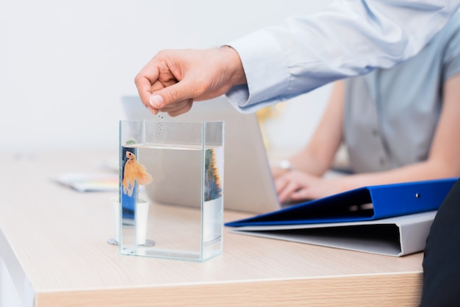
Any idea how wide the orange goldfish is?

Best guess: 4 cm.

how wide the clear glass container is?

14 cm, roughly.

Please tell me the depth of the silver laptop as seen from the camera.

Maybe 160 cm.

